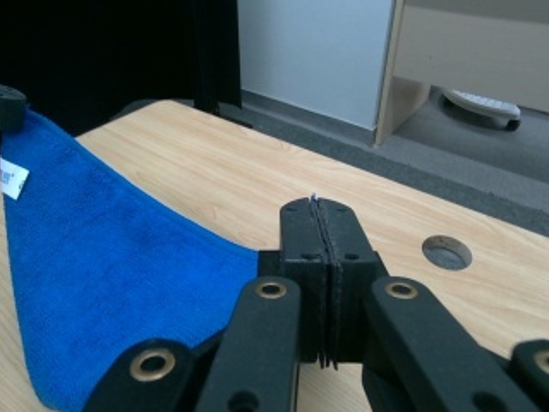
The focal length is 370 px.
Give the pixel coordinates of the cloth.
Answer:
(107, 265)

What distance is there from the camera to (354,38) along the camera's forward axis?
1476 mm

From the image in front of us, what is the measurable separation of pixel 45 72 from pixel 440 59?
4.460ft

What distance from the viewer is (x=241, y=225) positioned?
16.67 inches

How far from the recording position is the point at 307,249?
8.5 cm

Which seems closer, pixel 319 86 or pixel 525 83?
pixel 525 83

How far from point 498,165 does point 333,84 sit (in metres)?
0.764

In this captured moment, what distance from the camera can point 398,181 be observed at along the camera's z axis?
1.442 meters

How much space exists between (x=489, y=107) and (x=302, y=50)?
89.8 cm

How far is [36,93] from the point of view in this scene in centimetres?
121.3

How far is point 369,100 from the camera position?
1.573 m

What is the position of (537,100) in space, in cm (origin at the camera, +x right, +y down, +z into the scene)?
(87.6, -35.1, 121.4)

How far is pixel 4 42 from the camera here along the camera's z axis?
3.564 ft

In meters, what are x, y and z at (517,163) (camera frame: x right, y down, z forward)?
(0.998, -0.173, 1.505)

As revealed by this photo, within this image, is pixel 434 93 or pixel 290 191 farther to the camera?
pixel 434 93

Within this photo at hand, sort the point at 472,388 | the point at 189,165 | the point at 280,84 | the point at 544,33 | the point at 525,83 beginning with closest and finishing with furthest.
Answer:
the point at 472,388, the point at 189,165, the point at 544,33, the point at 525,83, the point at 280,84

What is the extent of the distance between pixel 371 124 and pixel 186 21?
2.841 feet

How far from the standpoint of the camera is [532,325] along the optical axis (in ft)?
1.033
